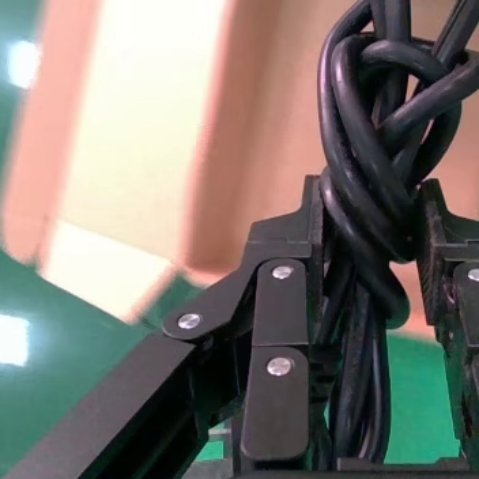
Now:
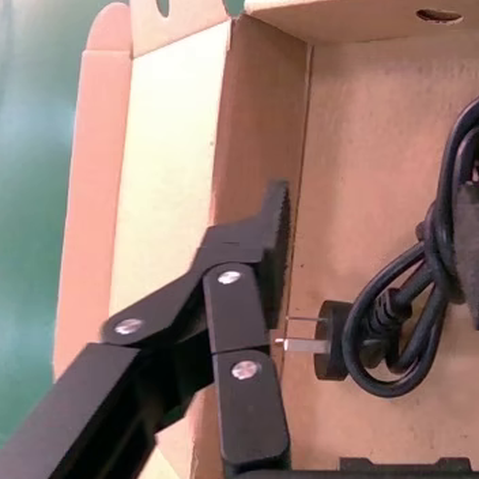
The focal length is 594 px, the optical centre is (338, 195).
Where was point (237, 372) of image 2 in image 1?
on the gripper
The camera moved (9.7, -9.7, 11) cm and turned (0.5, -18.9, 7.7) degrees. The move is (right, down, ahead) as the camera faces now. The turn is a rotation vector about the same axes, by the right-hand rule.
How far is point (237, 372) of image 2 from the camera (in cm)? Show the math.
In image 1: it moves with the camera, so can't triangulate
Depth ~ 9.6 cm
